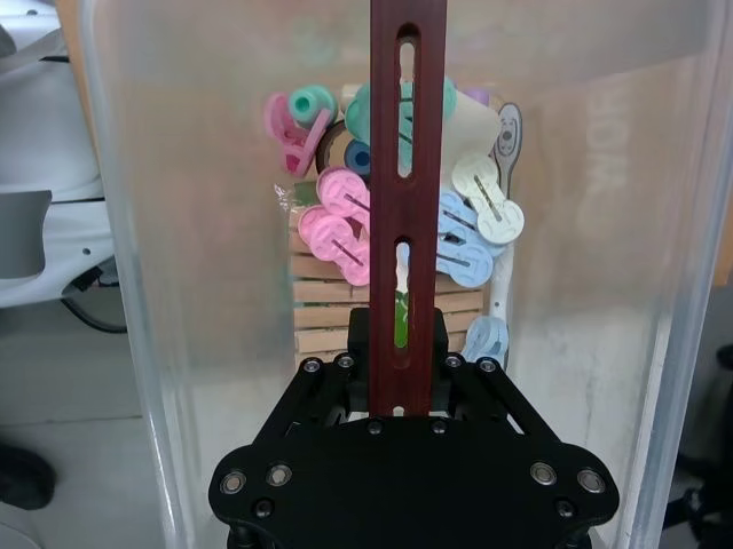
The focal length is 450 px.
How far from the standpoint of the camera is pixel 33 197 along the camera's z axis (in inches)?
16.31

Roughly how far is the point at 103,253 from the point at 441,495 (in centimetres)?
70.6

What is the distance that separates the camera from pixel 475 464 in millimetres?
113

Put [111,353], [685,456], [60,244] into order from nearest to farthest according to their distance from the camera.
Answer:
[60,244] < [111,353] < [685,456]

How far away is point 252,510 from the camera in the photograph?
10.4cm

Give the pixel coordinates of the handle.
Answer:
[401, 170]

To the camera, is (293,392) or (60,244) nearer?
(293,392)

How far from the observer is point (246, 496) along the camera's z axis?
10.6 cm

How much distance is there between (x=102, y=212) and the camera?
56.3cm

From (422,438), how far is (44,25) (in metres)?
0.625

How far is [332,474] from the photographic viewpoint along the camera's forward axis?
0.365 ft

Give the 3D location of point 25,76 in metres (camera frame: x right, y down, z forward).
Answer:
(-0.382, -0.225, 0.502)

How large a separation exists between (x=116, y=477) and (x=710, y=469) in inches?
59.32

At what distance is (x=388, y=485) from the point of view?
0.108 m

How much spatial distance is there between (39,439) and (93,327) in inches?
12.51

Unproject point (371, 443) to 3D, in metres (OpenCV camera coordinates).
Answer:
(0.002, 0.045, 0.120)

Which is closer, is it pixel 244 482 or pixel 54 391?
pixel 244 482

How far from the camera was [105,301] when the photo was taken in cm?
95.1
